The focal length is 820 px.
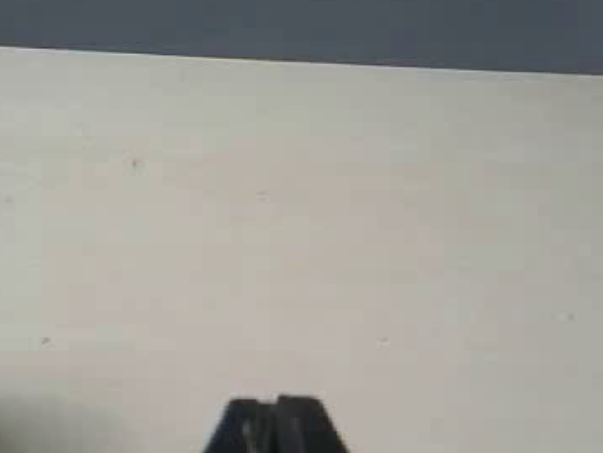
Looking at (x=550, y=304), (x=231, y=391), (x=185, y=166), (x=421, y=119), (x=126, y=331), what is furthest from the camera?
(x=421, y=119)

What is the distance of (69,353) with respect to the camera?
375 mm

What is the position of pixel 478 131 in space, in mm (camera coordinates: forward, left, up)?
(586, -124, 67)

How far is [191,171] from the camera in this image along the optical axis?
51.7 cm

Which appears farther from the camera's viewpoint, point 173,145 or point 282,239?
point 173,145

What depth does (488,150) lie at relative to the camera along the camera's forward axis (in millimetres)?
563

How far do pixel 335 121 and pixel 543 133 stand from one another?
14.6 cm

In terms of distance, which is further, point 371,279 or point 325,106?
point 325,106

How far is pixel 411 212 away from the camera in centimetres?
49.4

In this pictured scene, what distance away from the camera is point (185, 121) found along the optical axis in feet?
1.883

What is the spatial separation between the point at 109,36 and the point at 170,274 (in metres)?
0.543

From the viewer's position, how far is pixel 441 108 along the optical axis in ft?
2.012

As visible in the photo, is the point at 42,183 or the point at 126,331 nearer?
the point at 126,331

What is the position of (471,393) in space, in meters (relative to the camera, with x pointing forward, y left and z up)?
(0.372, -0.076, -0.075)

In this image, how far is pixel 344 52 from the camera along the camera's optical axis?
3.087ft

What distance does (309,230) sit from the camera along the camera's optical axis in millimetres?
470

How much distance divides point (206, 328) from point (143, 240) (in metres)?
0.081

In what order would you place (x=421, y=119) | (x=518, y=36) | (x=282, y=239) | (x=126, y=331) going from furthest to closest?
(x=518, y=36) → (x=421, y=119) → (x=282, y=239) → (x=126, y=331)

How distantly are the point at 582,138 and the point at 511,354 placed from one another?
0.246m

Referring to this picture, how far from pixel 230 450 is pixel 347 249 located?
36.2 cm

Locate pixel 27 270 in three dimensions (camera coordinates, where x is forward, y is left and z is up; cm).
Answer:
(42.3, 14.1, -2.3)

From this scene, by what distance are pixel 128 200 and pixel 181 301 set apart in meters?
0.100

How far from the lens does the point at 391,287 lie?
1.415ft
